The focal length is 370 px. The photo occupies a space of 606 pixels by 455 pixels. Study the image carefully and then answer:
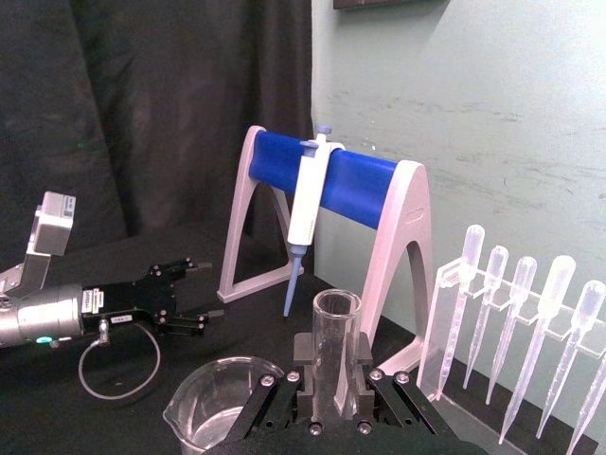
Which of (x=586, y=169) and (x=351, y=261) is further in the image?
(x=351, y=261)

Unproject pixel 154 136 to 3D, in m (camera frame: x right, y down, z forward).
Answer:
(-0.311, -0.194, 0.782)

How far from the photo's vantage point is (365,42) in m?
0.806

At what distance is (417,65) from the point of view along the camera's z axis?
0.734 metres

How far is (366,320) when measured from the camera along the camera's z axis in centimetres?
38.7

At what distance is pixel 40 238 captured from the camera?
12.17 inches

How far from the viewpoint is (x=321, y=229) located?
1.110 m

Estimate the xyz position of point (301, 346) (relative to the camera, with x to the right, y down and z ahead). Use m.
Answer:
(0.000, 0.047, 0.147)

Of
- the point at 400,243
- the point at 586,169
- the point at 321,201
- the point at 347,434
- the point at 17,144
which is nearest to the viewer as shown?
the point at 347,434

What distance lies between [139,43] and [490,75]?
647 mm

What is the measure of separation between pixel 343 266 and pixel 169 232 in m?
0.497

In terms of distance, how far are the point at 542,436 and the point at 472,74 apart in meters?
0.566

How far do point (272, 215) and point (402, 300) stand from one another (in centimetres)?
42.1

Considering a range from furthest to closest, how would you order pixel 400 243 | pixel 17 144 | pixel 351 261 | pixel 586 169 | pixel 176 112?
pixel 351 261
pixel 176 112
pixel 17 144
pixel 586 169
pixel 400 243

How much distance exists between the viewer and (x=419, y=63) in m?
0.729

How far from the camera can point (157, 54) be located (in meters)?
0.732

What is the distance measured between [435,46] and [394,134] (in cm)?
19.0

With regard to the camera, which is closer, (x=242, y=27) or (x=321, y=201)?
(x=321, y=201)

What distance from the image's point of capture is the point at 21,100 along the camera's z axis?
620 millimetres

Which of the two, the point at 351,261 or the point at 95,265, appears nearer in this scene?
the point at 95,265

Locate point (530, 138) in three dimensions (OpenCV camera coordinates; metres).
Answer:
(0.384, -0.150, 0.623)

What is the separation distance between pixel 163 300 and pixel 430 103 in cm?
61.3

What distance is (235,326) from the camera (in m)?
0.566
